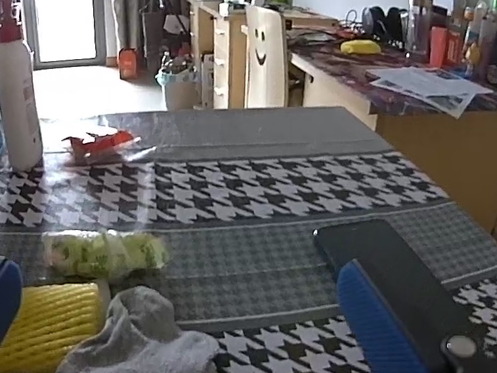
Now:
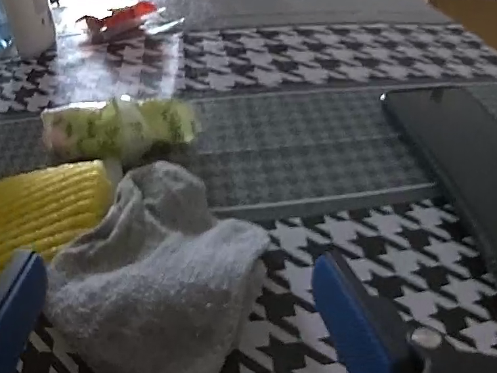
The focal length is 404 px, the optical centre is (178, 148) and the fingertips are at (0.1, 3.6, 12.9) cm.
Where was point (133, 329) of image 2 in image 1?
out of view
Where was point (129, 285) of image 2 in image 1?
out of view
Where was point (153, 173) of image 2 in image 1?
[136, 296]
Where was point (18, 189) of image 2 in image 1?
[31, 300]
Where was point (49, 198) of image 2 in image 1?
[58, 310]
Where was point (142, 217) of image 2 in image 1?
[129, 329]
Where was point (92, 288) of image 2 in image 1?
out of view
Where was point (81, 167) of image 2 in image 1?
[81, 288]
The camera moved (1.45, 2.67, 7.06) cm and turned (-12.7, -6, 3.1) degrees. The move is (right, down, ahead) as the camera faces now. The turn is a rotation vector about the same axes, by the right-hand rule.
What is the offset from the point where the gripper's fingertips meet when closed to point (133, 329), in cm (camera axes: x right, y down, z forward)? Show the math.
In image 1: out of view, so can't triangulate
Depth by eye ≈ 11.5 cm
Right of the camera ≈ -1.4 cm
Down from the camera ≈ 5.6 cm
From the fingertips = (right, down, depth) − fingertips = (-1.4, 5.6, 11.5) − (0.1, 3.6, 12.9) = (-1.5, 2.0, -1.4) cm
Between the fingers? maybe
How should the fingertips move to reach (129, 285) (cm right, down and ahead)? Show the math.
In image 1: out of view, so can't triangulate
Depth by eye ≈ 12.6 cm
Right of the camera ≈ -1.6 cm
Down from the camera ≈ 4.5 cm
From the fingertips = (right, down, depth) − fingertips = (-1.6, 4.5, 12.6) − (0.1, 3.6, 12.9) = (-1.7, 0.9, -0.3) cm
Between the fingers? yes
